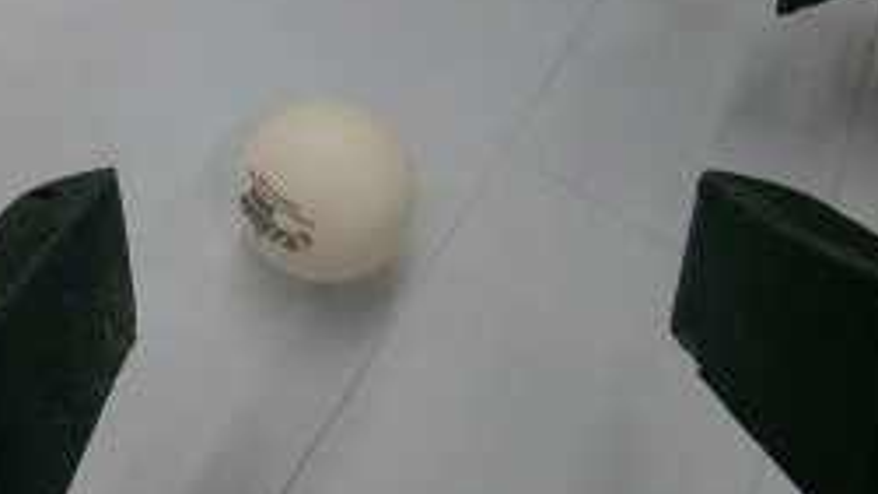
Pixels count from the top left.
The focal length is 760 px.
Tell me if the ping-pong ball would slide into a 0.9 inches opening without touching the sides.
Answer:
No
